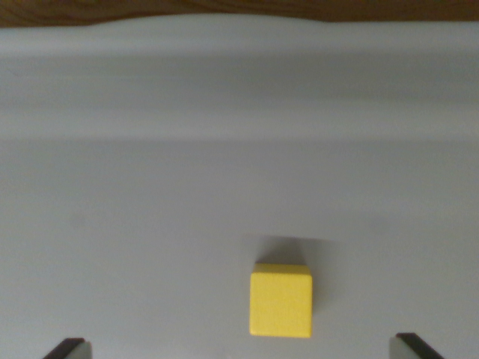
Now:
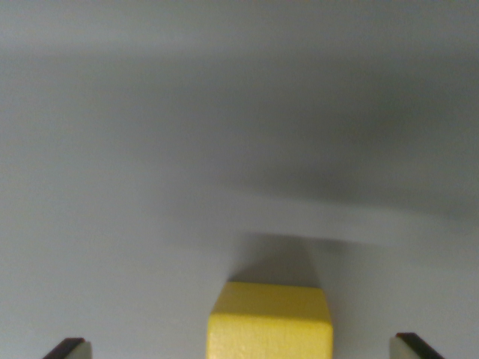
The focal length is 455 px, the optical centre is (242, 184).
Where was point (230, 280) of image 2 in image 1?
[257, 262]
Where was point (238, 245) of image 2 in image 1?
[261, 243]
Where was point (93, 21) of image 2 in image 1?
[183, 125]
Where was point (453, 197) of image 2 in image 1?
[374, 215]
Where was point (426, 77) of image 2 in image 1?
[357, 153]
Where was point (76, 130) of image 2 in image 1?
[172, 182]
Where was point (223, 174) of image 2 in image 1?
[252, 204]
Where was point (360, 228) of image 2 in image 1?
[326, 232]
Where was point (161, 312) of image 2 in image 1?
[219, 281]
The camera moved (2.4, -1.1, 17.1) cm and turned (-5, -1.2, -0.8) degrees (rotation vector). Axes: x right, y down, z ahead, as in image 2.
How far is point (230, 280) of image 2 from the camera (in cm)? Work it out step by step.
In image 1: (257, 262)
Lens distortion: small
With the camera's turn undone = (257, 262) rotated by (5, 1.2, 0.8) degrees = (266, 222)
Parallax in y = 222 − 280 = -58 px
Pixels from centre = 222 − 184 = 38 px
Depth = (focal length × move down − pixels from centre × move ahead) / parallax = (455 × (-1.1) − 38 × 17.1) / (-58) = (-500.5 − 649.8) / (-58) = -1150.3 / (-58) = 19.8 cm
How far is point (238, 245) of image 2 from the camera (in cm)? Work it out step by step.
In image 1: (261, 243)
Lens distortion: small
With the camera's turn undone = (261, 243) rotated by (5, 1.2, 0.8) degrees = (270, 203)
Parallax in y = 203 − 245 = -42 px
Pixels from centre = 203 − 184 = 19 px
Depth = (focal length × move down − pixels from centre × move ahead) / parallax = (455 × (-1.1) − 19 × 17.1) / (-42) = (-500.5 − 324.9) / (-42) = -825.4 / (-42) = 19.7 cm
